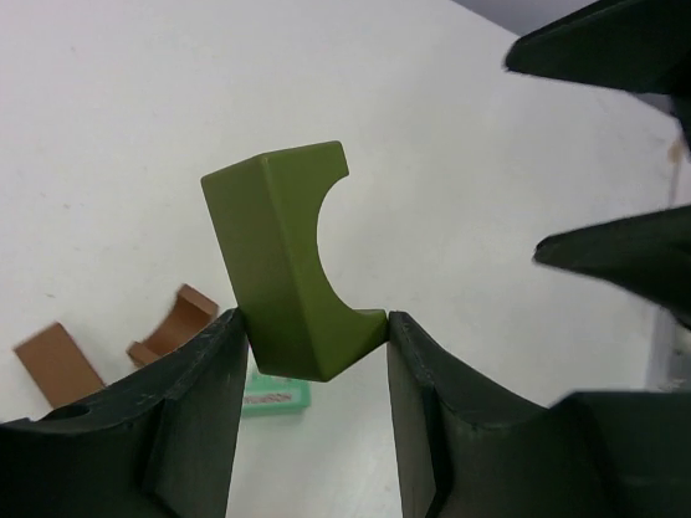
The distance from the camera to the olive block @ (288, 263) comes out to 137 mm.
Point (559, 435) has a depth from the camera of 43 mm.
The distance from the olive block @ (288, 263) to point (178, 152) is 313 mm.
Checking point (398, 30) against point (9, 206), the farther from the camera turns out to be point (398, 30).
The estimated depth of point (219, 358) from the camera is 117 mm.
